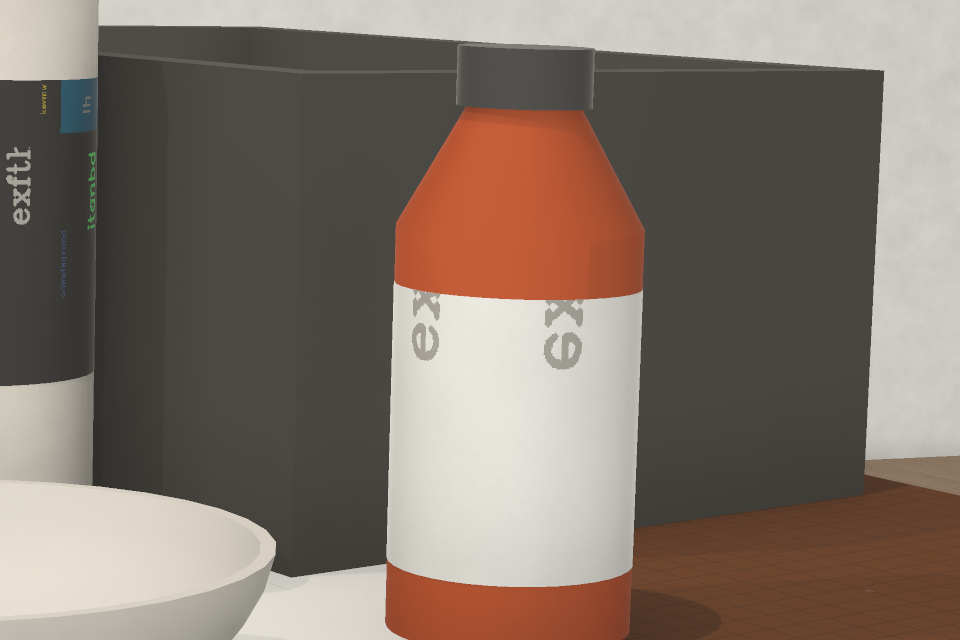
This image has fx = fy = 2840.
**What is the depth value of the bottle seen at (515, 366)? No need to be exact. Spell it out.**
Sixty centimetres

**What's the camera's distance to point (609, 272)? No need to be exact. Spell it out.**
Sixty-one centimetres

**Quick one: depth of point (791, 315)? No need to be exact. Spell it out.**
Seventy-eight centimetres

**Checking: how far is point (816, 139) from my camera right now? No need to be exact. Spell it out.**
Seventy-eight centimetres

**Tell me how far into the scene point (289, 323) sits, measured from the camera. No need to be exact. Spell it out.**
Sixty-seven centimetres

